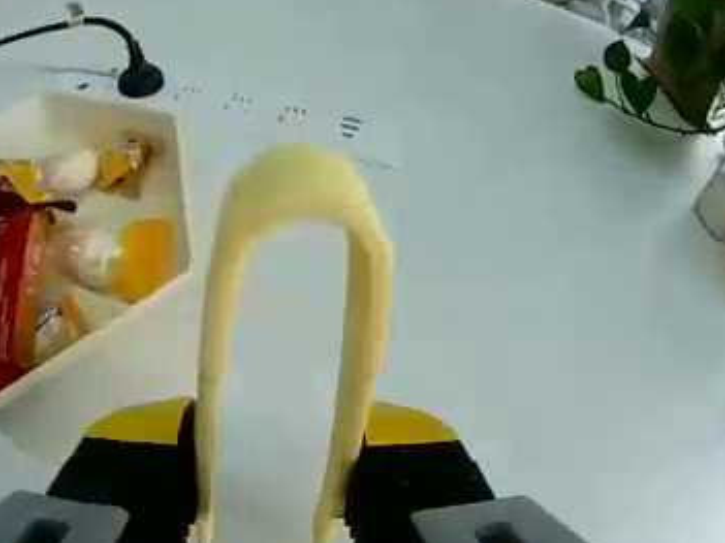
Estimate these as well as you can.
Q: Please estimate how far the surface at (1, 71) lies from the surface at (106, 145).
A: 21.2 cm
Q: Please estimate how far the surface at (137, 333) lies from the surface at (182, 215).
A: 6.0 cm
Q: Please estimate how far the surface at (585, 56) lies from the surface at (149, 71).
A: 56.9 cm
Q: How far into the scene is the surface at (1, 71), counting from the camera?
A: 27.2 cm
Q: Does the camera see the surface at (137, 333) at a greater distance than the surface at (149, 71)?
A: nope
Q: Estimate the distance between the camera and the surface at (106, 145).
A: 23.1 cm
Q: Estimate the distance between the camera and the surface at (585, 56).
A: 51.3 cm
